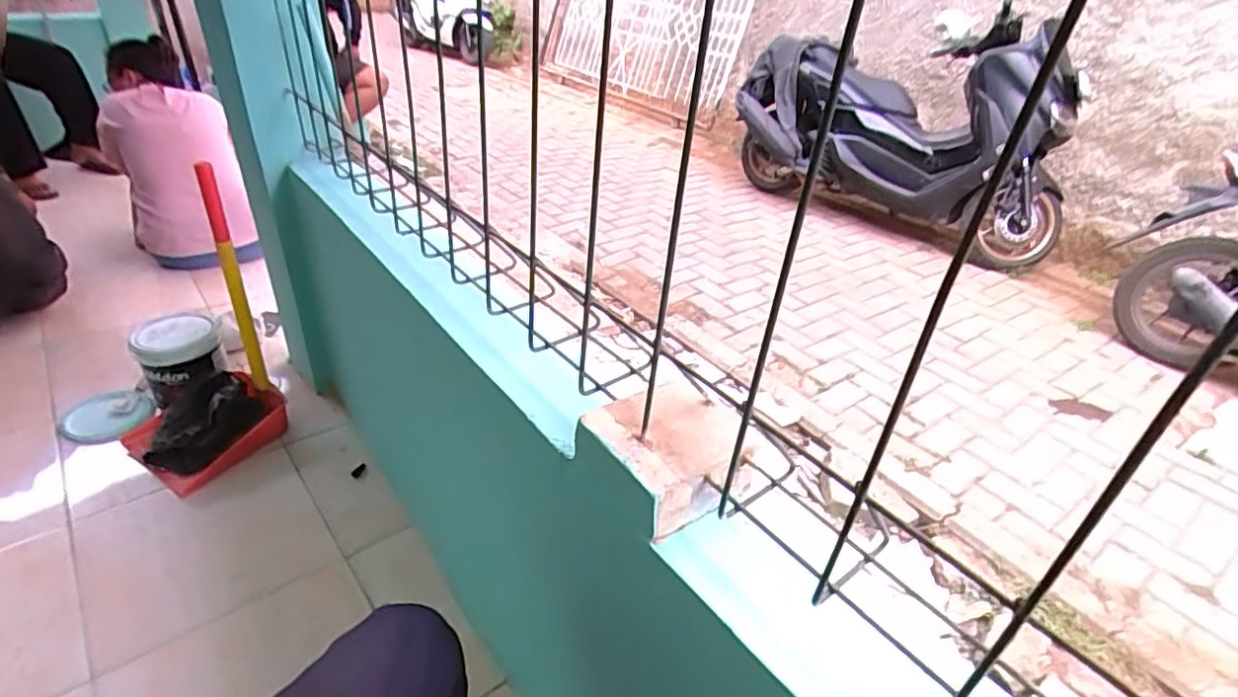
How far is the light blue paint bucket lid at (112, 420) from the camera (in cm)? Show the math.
Opposite edges: (58, 430), (155, 405)
Physical span ~ 23.4 cm
Apparent span = sqrt((155 - 58)**2 + (430 - 405)**2) = 100 px
Focal length ~ 620 px
Depth = focal length * physical span / apparent span = 620 * 23.4 / 100 = 145.1 cm
